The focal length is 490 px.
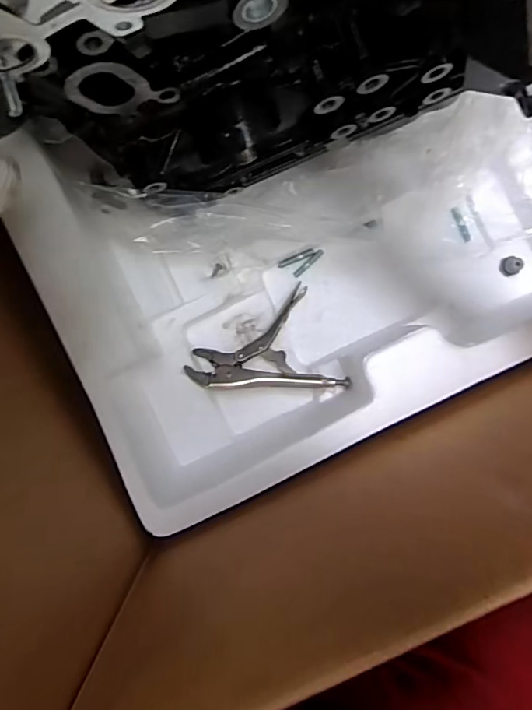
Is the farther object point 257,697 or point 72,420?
point 72,420

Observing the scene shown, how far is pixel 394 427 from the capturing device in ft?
1.452

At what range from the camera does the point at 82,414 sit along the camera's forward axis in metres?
0.419

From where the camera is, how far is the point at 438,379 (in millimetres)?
439

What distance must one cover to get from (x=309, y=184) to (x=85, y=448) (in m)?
0.349

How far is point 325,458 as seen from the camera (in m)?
0.445

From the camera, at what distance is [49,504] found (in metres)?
0.342

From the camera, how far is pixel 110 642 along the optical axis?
1.018 feet

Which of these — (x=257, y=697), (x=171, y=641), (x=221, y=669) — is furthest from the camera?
(x=171, y=641)

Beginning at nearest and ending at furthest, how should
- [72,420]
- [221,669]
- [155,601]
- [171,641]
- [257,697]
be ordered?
[257,697] < [221,669] < [171,641] < [155,601] < [72,420]

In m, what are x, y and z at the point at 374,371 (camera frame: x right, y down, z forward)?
(0.097, 0.015, 0.438)

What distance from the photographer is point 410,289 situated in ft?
2.049

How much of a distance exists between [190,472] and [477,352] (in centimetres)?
31.9

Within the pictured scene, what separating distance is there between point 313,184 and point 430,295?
214 mm

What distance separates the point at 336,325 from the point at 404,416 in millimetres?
197

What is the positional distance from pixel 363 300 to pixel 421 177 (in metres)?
0.155

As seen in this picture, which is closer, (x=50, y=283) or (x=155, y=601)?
(x=155, y=601)

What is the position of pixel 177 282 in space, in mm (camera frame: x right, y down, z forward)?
(-98, -80, 545)

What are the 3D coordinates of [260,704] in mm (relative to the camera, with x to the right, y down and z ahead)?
(-2, 151, 213)

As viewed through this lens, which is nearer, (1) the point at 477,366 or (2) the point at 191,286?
(1) the point at 477,366

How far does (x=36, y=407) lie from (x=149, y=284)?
0.209 meters

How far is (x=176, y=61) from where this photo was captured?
1.114ft

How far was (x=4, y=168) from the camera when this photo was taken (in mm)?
194
